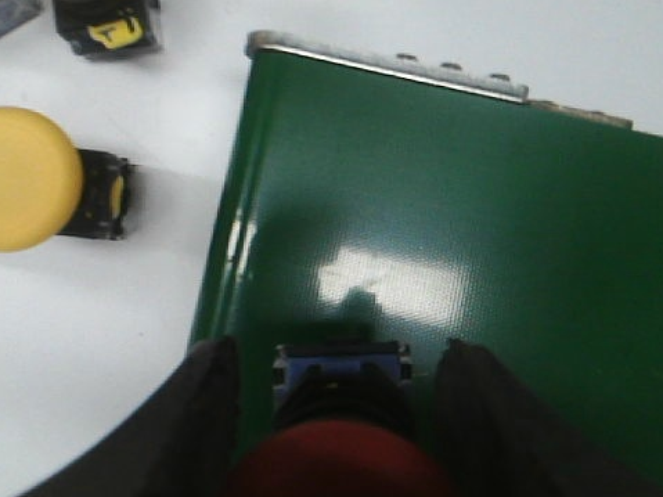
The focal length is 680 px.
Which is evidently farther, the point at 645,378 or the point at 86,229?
the point at 86,229

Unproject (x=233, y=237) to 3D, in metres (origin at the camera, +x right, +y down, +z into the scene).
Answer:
(-0.027, -0.003, 0.188)

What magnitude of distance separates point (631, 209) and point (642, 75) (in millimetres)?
97

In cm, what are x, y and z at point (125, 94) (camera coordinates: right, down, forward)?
(-7.7, -5.7, 25.3)

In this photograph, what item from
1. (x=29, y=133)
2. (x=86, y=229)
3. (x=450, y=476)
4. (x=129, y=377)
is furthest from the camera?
(x=129, y=377)

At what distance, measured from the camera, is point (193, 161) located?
0.254 m

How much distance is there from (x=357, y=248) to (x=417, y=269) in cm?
1.8

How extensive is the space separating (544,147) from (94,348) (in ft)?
0.563

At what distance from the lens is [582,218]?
192 millimetres

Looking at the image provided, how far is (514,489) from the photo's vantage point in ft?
0.294

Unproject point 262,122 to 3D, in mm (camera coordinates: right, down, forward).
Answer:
(-19, -35, 187)

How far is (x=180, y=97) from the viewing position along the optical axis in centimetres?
25.4

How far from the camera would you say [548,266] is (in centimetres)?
19.1

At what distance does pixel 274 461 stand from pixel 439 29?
7.85 inches

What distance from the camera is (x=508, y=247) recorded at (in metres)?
0.191

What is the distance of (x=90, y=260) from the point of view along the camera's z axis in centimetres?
25.2

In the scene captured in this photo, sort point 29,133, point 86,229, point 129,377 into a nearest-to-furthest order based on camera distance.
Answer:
point 29,133 < point 86,229 < point 129,377

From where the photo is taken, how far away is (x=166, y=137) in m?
0.253

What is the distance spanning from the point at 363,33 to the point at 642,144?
11.3 centimetres

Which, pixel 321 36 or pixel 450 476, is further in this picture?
pixel 321 36

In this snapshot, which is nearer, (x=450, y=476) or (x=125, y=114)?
(x=450, y=476)

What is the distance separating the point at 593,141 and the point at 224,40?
13.9cm

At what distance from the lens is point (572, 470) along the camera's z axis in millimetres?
81
